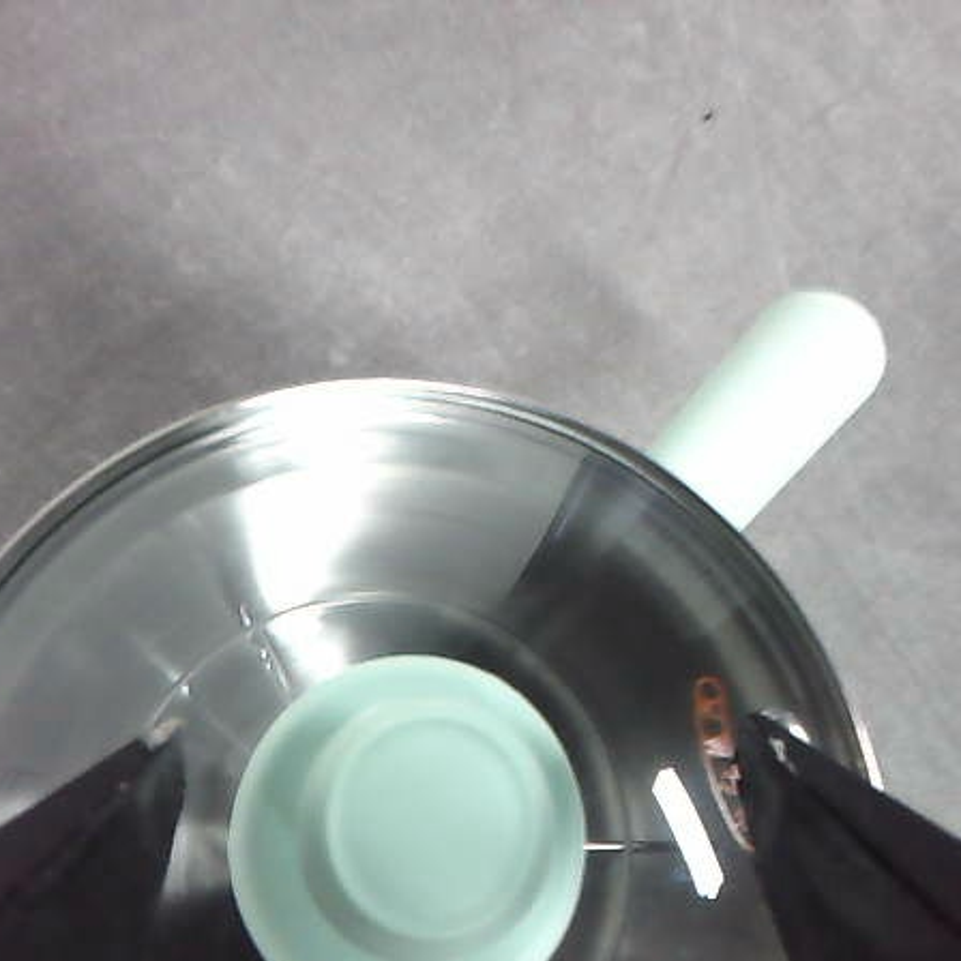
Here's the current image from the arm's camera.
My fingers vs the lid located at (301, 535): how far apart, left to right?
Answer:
left: 3.2 cm
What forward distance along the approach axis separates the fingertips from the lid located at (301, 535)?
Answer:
6.7 cm
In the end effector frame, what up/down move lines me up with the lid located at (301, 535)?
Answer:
up: 0.3 cm
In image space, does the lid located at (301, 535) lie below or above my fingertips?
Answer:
above
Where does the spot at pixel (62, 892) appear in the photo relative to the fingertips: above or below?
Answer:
below
